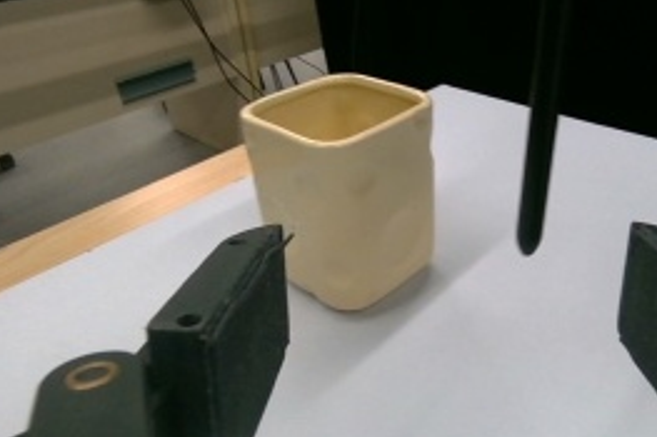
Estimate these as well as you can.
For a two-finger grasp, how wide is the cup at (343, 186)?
about 9.6 centimetres
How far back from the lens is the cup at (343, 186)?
about 25.7 centimetres
